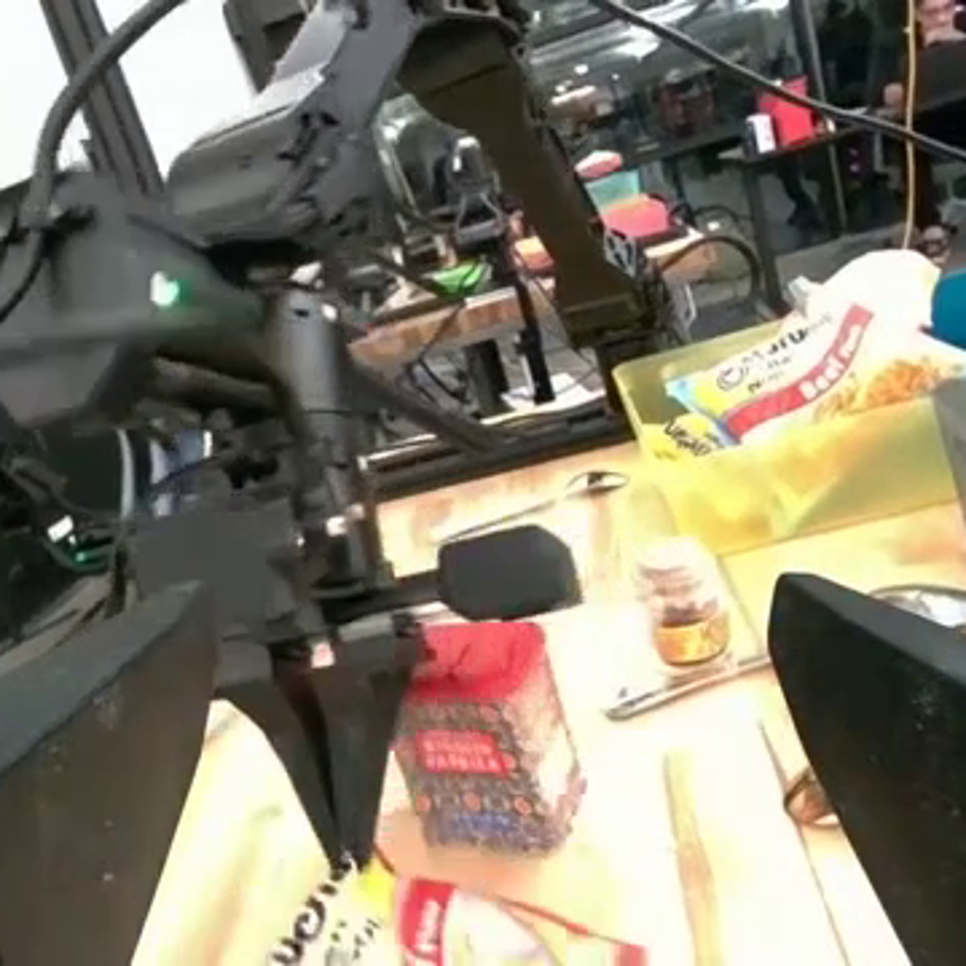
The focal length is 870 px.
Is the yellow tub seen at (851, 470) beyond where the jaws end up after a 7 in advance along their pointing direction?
Yes
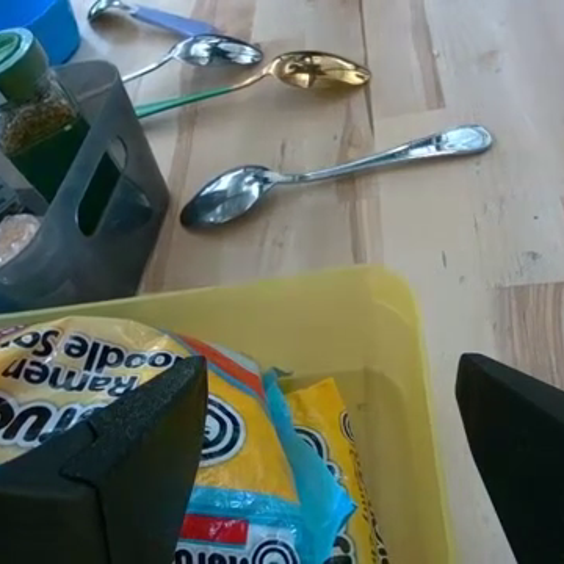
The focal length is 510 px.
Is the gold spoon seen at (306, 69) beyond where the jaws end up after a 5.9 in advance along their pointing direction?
Yes
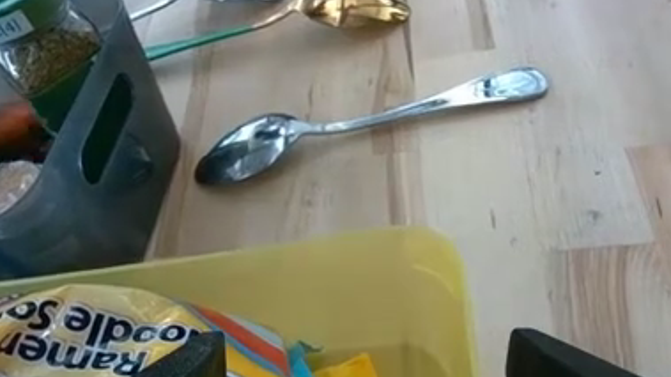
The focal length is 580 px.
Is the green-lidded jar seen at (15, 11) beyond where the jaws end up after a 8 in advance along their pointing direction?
No
